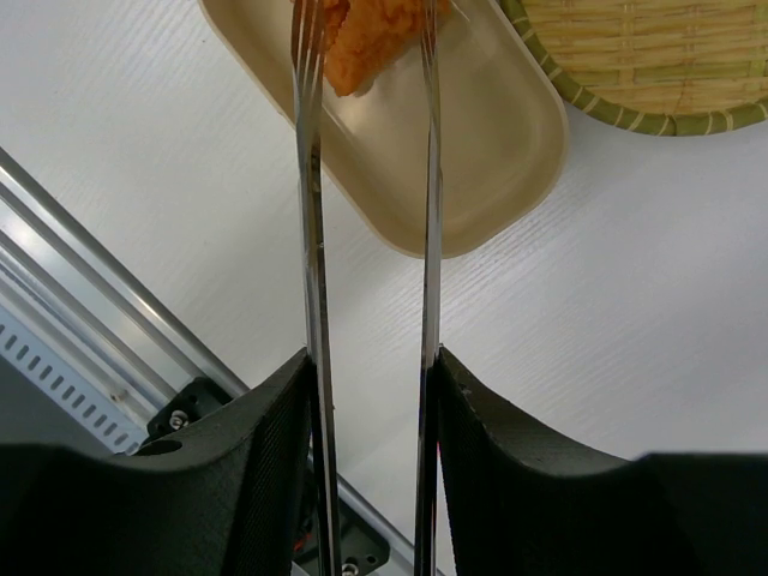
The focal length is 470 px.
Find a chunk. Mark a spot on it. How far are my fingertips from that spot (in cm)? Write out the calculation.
Where the fingertips would meet: pixel (372, 355), depth ≈ 14.9 cm
Chunk: pixel (359, 47), depth ≈ 21.6 cm
Forward = object depth - fingertip depth = 21.6 - 14.9 = 6.7 cm
Right of the fingertips ≈ -0.8 cm
Down from the fingertips ≈ -13.3 cm
Total distance = sqrt(forward^2 + right^2 + down^2) = sqrt(6.7^2 + (-0.8)^2 + (-13.3)^2) = 14.9 cm
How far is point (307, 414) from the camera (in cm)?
12.2
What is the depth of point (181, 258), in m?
0.30
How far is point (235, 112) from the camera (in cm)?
26.3
